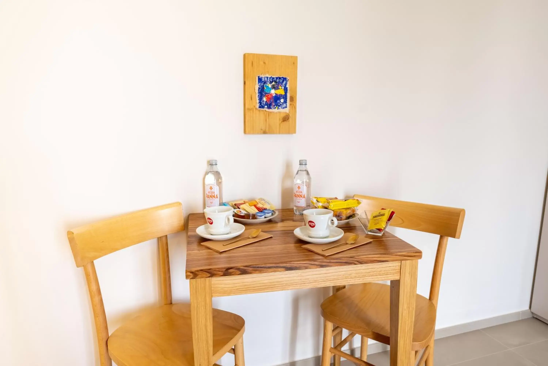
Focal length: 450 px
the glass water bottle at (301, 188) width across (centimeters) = 6.5
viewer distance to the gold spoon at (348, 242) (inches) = 56.5
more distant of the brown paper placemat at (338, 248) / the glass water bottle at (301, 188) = glass water bottle
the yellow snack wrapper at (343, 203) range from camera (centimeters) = 165.1
